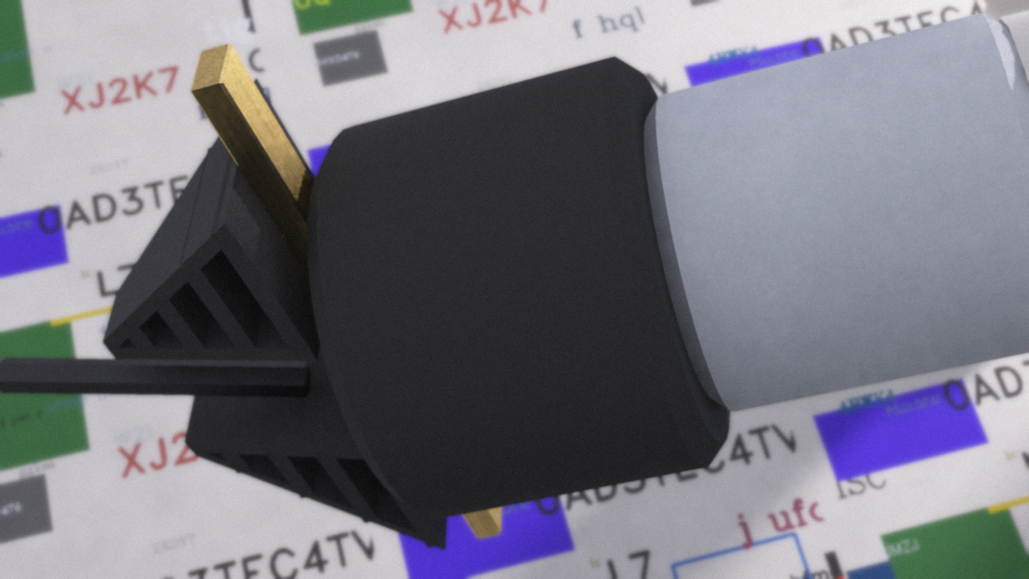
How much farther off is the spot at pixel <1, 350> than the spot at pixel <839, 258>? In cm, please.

~47.4 cm.

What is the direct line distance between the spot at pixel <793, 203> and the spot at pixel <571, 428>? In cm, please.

~5.2 cm.

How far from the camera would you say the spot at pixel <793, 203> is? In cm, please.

~23.9 cm.

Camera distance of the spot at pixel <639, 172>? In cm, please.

~24.5 cm.

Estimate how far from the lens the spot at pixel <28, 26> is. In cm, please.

~79.0 cm.

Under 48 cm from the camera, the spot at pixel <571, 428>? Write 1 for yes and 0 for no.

1

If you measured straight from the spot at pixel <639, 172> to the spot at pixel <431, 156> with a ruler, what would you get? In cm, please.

~3.6 cm.

